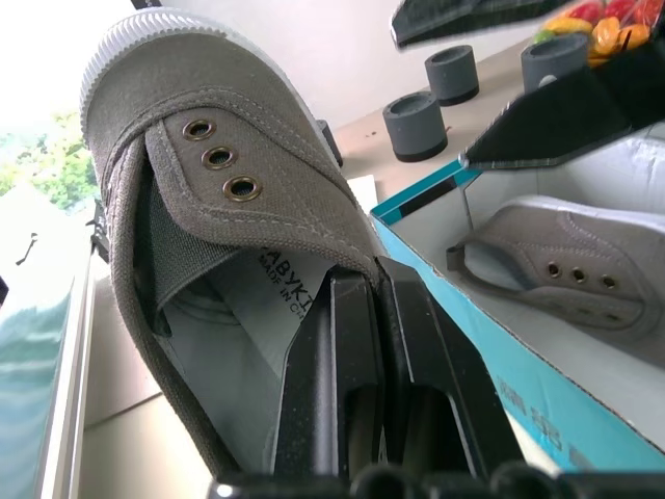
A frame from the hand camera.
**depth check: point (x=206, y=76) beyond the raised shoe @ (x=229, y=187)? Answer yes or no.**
yes

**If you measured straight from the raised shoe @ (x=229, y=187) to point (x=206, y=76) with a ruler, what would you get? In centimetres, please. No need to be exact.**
around 4 centimetres

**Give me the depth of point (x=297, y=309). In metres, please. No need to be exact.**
around 0.10 metres

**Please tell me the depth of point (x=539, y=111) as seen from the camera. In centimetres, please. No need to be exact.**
around 14 centimetres

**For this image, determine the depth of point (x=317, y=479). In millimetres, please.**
around 50 millimetres

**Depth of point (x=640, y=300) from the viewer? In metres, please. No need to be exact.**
around 0.18 metres

